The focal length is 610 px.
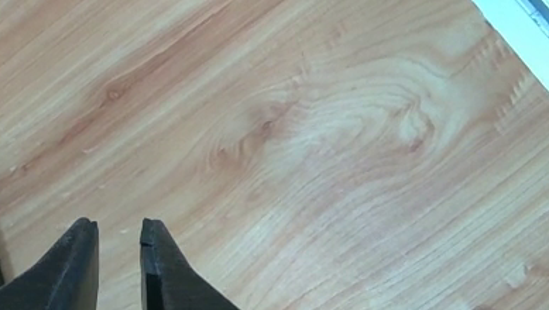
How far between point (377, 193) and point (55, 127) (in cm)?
14.7

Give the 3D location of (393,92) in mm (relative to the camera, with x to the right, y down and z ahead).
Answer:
(49, -27, 278)

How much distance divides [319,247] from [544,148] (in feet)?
0.33

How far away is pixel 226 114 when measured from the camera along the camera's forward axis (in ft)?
0.90

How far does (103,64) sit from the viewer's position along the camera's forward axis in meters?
0.27

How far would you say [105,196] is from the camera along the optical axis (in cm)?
26.9

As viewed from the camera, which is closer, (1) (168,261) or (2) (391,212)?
(1) (168,261)

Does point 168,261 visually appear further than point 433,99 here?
No

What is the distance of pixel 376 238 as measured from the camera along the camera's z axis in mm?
277

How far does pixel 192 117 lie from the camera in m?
0.27

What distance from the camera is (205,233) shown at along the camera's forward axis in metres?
0.27

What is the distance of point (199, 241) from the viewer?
0.891ft

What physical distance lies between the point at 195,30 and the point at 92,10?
0.05m

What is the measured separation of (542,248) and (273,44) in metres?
0.14

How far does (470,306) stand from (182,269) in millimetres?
202

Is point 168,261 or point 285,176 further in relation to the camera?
point 285,176

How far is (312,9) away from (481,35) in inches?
2.81

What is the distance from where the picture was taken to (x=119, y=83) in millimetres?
271

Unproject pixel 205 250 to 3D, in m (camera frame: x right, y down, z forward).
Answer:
(-0.031, 0.043, 0.272)

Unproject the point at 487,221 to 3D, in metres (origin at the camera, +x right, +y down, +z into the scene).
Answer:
(0.087, 0.028, 0.280)

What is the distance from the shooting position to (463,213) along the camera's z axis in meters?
0.28
